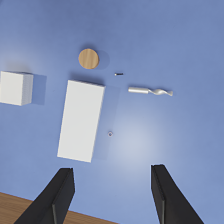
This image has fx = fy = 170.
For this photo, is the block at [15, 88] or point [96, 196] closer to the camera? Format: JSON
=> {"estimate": "block at [15, 88]"}
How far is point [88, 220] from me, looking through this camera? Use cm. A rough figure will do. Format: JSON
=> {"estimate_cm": 115}
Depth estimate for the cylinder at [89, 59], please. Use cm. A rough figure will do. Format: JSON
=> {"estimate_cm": 33}
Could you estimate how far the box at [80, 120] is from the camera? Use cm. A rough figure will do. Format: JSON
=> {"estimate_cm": 35}
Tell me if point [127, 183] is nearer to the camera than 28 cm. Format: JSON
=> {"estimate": false}
